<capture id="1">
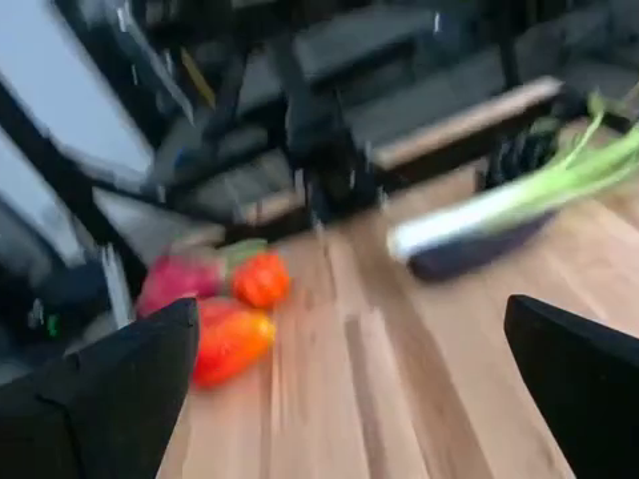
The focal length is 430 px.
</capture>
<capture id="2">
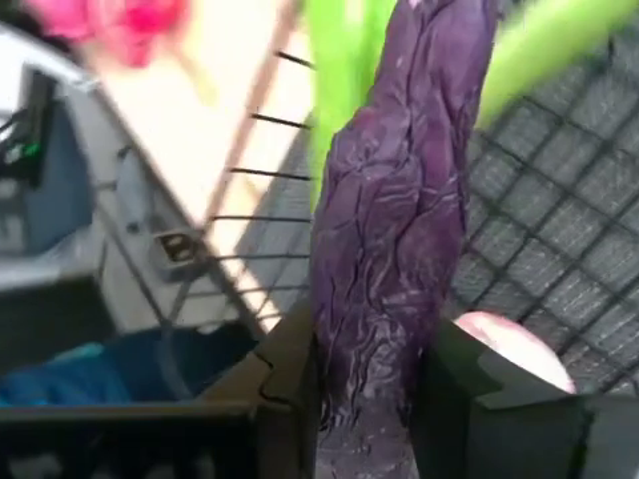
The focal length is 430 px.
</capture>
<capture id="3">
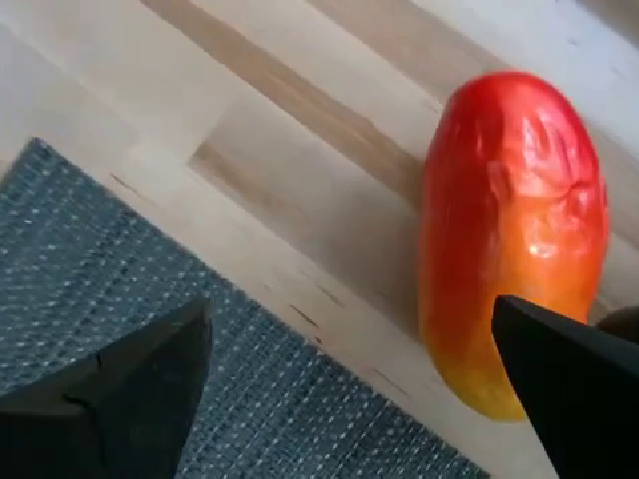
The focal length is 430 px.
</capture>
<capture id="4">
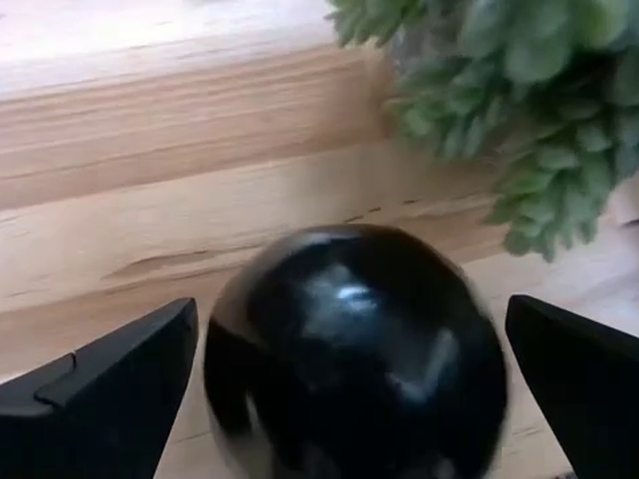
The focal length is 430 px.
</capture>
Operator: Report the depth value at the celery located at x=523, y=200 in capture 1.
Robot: Around 48 centimeters.
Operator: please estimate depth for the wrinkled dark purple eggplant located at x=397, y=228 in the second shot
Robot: Around 7 centimeters.
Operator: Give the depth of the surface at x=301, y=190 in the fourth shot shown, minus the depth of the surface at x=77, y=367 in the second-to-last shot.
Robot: 7 centimeters.
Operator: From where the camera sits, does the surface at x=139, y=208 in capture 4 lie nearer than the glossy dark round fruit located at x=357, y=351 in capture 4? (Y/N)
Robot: N.
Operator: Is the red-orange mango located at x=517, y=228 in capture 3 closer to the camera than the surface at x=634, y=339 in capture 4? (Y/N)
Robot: N.
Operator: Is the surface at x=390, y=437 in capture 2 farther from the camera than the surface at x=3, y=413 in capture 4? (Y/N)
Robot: Y.
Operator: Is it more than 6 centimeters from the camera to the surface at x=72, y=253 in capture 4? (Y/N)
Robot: Y.
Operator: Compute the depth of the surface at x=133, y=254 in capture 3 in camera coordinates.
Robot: Around 18 centimeters.
